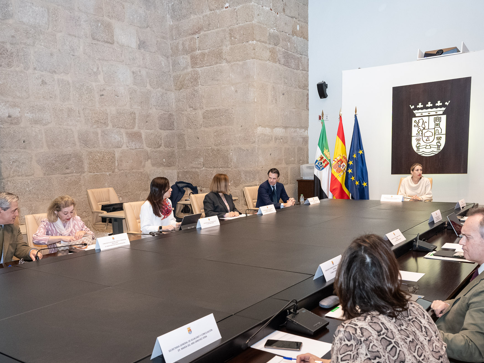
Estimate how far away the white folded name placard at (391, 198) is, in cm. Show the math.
Endpoints: (380, 197), (403, 198)
Physical size ≈ 27.5 cm
Size in the image = √((403 − 380)² + (198 − 197)²) = 23 px
Focal length ≈ 420 px
Distance from the camera = focal length × physical size ÷ size in the image = 420 × 27.5 ÷ 23 = 502.2 cm
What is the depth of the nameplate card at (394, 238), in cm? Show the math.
Endpoints: (388, 239), (401, 233)
Physical size ≈ 9.9 cm
Size in the image = √((401 − 388)² + (239 − 233)²) = 14 px
Distance from the camera = focal length × physical size ÷ size in the image = 420 × 9.9 ÷ 14 = 297.0 cm
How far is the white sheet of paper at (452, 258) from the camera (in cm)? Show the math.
Endpoints: (424, 256), (473, 261)
Physical size ≈ 30.6 cm
Size in the image = √((473 − 424)² + (261 − 256)²) = 49 px
Distance from the camera = focal length × physical size ÷ size in the image = 420 × 30.6 ÷ 49 = 262.3 cm
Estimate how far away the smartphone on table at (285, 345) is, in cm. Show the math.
Endpoints: (264, 343), (301, 346)
Physical size ≈ 12.9 cm
Size in the image = √((301 − 264)² + (346 − 343)²) = 37 px
Distance from the camera = focal length × physical size ÷ size in the image = 420 × 12.9 ÷ 37 = 146.4 cm
